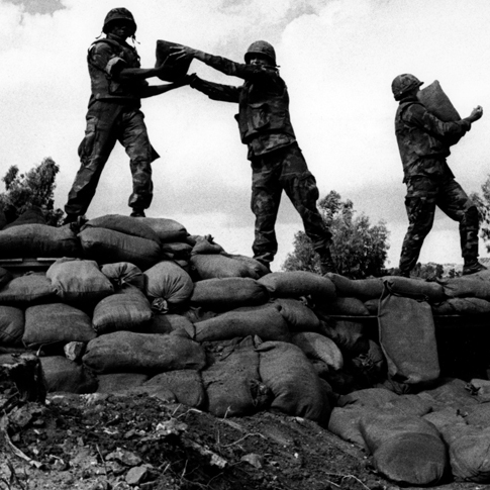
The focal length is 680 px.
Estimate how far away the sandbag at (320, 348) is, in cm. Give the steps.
Edge pixels: (293, 335), (343, 364)
Actual span ≈ 42.4 cm
Apparent span = √((343 − 293)² + (364 − 335)²) = 58 px
Distance = focal length × actual span / apparent span = 680 × 42.4 / 58 = 497.1 cm
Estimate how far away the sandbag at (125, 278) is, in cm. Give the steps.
Edge pixels: (102, 272), (144, 274)
Actual span ≈ 30.9 cm
Apparent span = √((144 − 102)² + (274 − 272)²) = 42 px
Distance = focal length × actual span / apparent span = 680 × 30.9 / 42 = 500.3 cm
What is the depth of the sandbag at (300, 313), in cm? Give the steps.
Edge pixels: (274, 301), (319, 330)
Actual span ≈ 40.4 cm
Apparent span = √((319 − 274)² + (330 − 301)²) = 54 px
Distance = focal length × actual span / apparent span = 680 × 40.4 / 54 = 508.7 cm
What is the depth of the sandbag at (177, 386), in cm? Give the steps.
Edge pixels: (146, 382), (205, 402)
Actual span ≈ 37.4 cm
Apparent span = √((205 − 146)² + (402 − 382)²) = 62 px
Distance = focal length × actual span / apparent span = 680 × 37.4 / 62 = 410.2 cm
